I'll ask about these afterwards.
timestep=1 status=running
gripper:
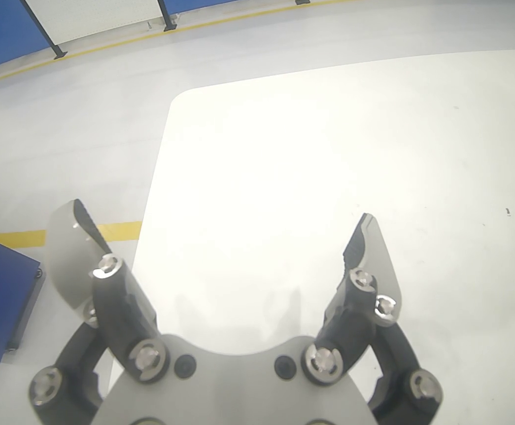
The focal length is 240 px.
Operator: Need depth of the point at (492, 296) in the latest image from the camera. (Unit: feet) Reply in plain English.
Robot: The depth is 0.8 feet.
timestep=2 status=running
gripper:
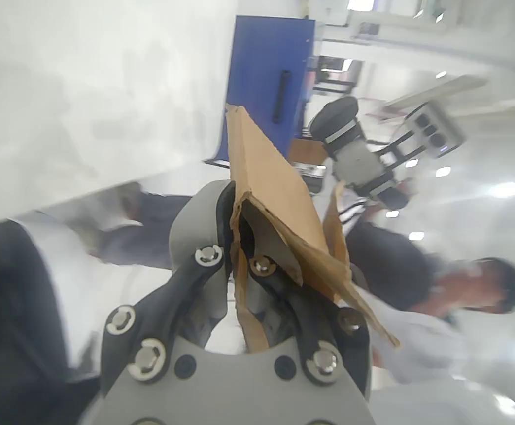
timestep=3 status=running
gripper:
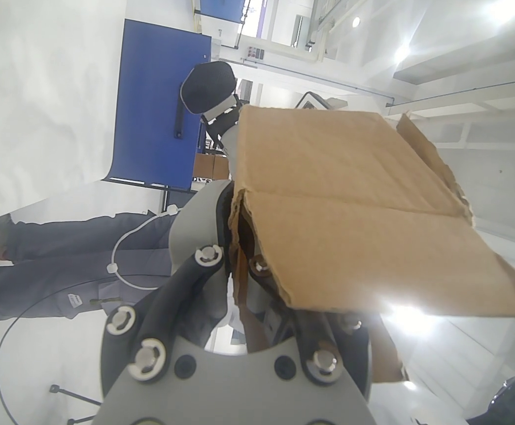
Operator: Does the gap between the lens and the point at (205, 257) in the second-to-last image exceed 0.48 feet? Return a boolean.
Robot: False
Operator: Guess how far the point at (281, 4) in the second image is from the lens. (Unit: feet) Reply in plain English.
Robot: Estimated at 11.1 feet.
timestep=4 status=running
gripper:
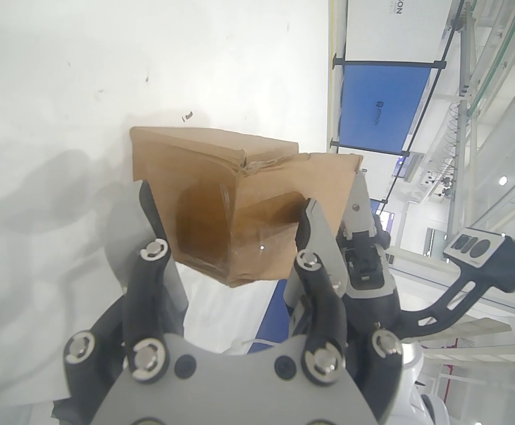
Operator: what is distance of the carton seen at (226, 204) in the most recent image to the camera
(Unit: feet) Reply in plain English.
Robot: About 0.3 feet.
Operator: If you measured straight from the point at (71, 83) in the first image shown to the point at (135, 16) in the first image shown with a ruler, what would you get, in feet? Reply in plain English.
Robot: Roughly 3.5 feet.
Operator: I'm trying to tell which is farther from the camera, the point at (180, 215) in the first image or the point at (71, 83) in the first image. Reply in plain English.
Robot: The point at (71, 83) in the first image is further.
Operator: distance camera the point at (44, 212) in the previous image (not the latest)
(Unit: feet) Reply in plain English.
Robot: It's about 3.9 feet away.
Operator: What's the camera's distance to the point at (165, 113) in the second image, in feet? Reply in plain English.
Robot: It's 1.2 feet away.
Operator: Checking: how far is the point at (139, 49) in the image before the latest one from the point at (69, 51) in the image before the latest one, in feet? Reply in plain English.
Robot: roughly 0.9 feet
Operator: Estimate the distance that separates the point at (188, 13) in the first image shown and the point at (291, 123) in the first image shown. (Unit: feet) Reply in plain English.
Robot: Around 10.2 feet.
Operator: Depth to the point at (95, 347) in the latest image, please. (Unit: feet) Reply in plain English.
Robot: Looks like 0.2 feet.
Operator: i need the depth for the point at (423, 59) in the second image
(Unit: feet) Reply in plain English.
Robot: I'd say 16.1 feet.
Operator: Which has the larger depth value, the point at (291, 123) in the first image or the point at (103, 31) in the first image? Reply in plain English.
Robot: My answer is the point at (103, 31) in the first image.
